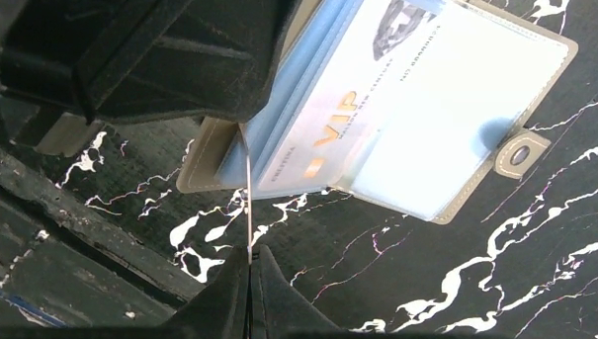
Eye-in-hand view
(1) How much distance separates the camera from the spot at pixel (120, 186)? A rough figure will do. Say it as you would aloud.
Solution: nine inches
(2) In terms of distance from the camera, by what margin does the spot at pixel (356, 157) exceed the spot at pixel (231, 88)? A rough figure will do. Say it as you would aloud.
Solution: three inches
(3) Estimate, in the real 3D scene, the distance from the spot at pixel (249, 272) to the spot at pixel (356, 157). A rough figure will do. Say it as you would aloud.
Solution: four inches
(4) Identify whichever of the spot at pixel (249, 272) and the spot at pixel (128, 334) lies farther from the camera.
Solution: the spot at pixel (249, 272)
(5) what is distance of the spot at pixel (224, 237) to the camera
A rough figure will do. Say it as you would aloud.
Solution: ten inches
